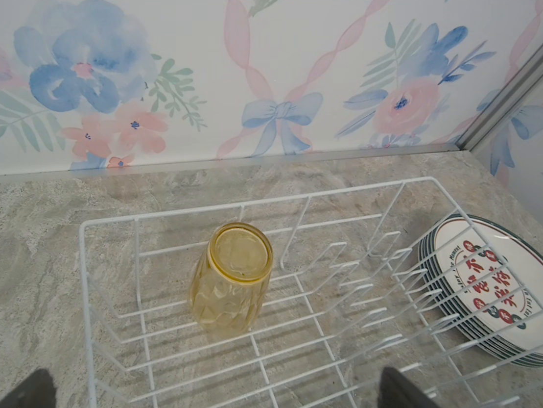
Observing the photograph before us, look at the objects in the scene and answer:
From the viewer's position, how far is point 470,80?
69.9 centimetres

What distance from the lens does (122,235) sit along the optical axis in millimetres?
399

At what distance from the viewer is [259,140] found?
22.69 inches

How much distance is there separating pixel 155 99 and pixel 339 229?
0.329 metres

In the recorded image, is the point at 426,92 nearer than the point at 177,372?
No

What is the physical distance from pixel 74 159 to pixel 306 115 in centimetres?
38.2

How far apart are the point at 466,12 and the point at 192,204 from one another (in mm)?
509

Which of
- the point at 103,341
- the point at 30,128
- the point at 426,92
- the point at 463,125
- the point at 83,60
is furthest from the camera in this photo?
the point at 463,125

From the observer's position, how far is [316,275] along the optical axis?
1.530 feet

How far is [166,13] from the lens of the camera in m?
0.363

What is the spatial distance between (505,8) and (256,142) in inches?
17.33

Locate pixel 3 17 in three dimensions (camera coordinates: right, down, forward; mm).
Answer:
(-274, -179, 291)

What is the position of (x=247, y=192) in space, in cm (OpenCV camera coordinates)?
(-4.2, -1.6, 51.5)

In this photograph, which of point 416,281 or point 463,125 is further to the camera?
point 463,125

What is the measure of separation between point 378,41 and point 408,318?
378mm

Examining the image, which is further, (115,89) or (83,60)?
(115,89)

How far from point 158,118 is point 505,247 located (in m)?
0.553

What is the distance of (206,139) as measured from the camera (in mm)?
524

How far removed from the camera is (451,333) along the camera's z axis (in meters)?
0.486

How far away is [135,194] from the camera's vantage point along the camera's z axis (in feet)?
1.451

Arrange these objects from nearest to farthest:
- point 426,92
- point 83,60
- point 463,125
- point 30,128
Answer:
point 83,60
point 30,128
point 426,92
point 463,125

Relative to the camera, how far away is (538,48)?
710 mm

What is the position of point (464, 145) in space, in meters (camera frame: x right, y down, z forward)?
(0.433, -0.126, 0.844)
